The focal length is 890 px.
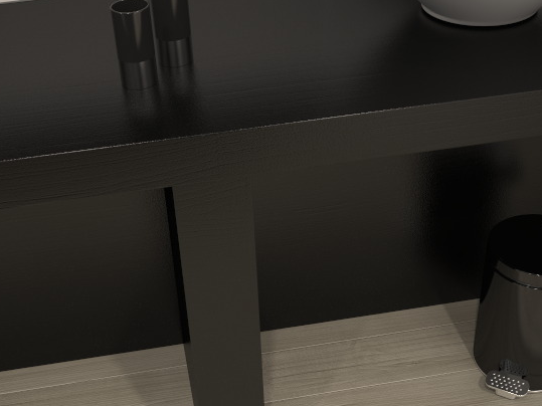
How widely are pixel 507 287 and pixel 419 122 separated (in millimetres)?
639

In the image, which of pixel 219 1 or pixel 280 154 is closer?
pixel 280 154

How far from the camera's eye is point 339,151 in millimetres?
1408

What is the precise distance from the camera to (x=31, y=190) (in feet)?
4.39

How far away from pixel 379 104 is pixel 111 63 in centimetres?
49

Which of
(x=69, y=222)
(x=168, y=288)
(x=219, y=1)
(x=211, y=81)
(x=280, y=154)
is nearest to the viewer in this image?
(x=280, y=154)

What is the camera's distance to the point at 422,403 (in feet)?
6.59

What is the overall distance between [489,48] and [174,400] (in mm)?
1052

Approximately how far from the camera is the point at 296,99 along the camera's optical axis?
56.1 inches

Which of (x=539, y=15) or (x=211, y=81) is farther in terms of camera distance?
(x=539, y=15)

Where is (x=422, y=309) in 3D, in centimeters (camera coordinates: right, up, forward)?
(38, -27, 228)

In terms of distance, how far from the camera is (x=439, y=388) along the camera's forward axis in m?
2.05

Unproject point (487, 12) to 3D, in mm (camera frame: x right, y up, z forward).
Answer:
(371, 327, 1566)

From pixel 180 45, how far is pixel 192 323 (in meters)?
0.48

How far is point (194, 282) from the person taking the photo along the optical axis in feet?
4.92

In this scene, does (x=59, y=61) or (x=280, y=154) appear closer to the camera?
(x=280, y=154)

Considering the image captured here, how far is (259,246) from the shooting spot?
2077mm

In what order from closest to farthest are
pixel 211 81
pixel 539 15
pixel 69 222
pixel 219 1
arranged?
pixel 211 81, pixel 539 15, pixel 219 1, pixel 69 222

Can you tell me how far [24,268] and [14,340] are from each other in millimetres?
214

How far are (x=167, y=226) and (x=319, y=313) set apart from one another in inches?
18.8

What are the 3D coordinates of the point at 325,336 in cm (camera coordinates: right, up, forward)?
(13, -33, 220)

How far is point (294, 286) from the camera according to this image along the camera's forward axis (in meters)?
2.16

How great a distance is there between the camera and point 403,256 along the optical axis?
7.14 feet
